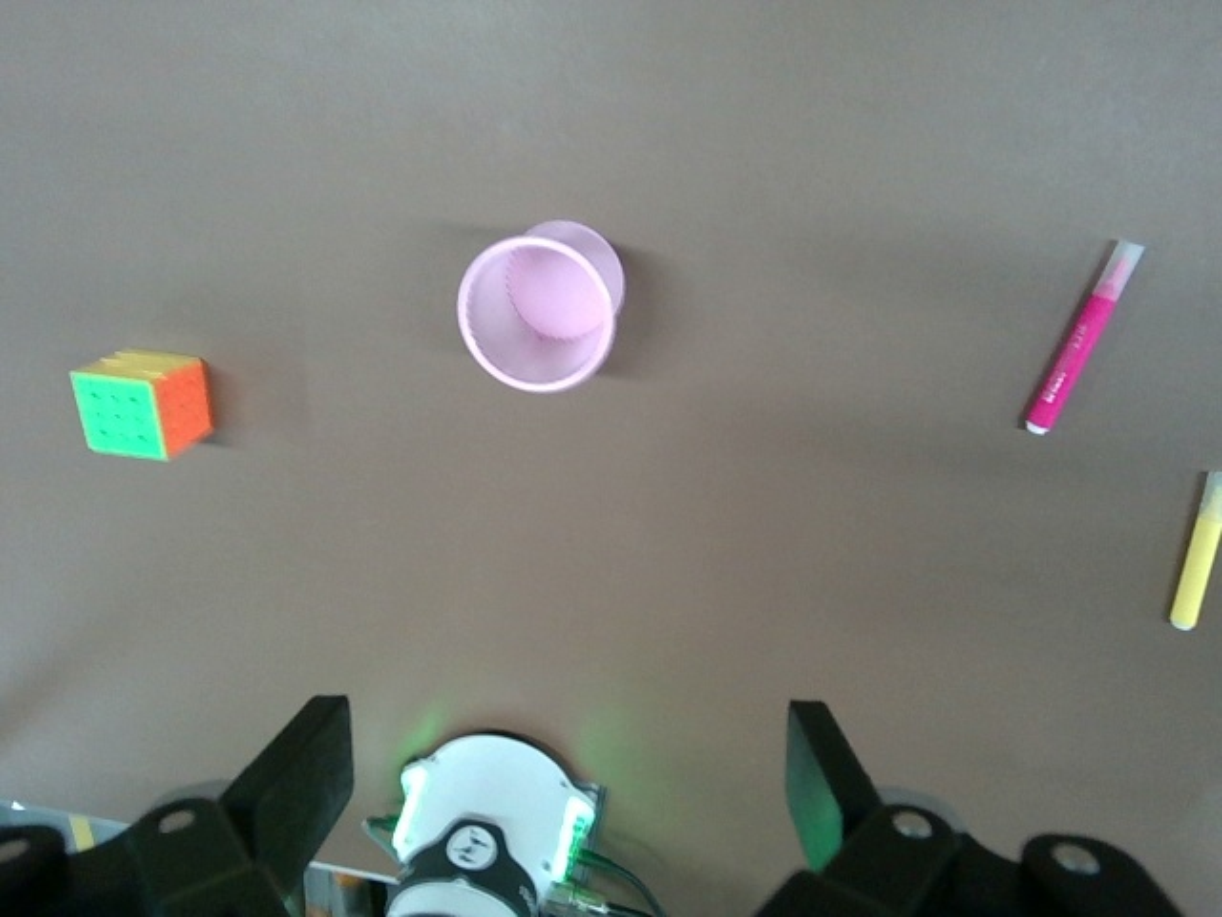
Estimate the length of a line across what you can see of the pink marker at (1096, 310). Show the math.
Actual span ≈ 13.2 cm
Edge pixels: (1034, 432), (1132, 242)
Span in the image = sqrt((1132 - 1034)^2 + (432 - 242)^2) = 214 px
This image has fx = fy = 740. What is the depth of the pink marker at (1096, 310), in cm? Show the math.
Distance from the camera = focal length * actual span / span in the image = 740 * 13.2 / 214 = 45.6 cm
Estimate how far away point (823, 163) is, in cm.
46.2
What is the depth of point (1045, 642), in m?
0.596
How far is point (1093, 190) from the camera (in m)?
0.454
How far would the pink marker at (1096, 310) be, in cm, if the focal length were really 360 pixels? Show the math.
Distance from the camera = focal length * actual span / span in the image = 360 * 13.2 / 214 = 22.2 cm
